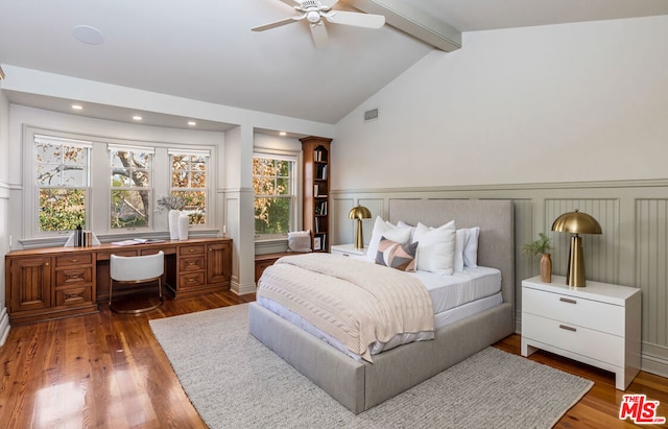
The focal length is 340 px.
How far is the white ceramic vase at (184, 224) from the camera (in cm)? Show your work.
Endpoints: (183, 212), (183, 240)
Actual span ≈ 41.4 cm
Span in the image = 240 − 212 = 28 px
Depth = focal length × actual span ÷ span in the image = 340 × 41.4 ÷ 28 = 502.7 cm
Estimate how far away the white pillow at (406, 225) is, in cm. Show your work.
Endpoints: (398, 221), (413, 240)
Actual span ≈ 30.9 cm
Span in the image = √((413 − 398)² + (240 − 221)²) = 24 px
Depth = focal length × actual span ÷ span in the image = 340 × 30.9 ÷ 24 = 437.8 cm
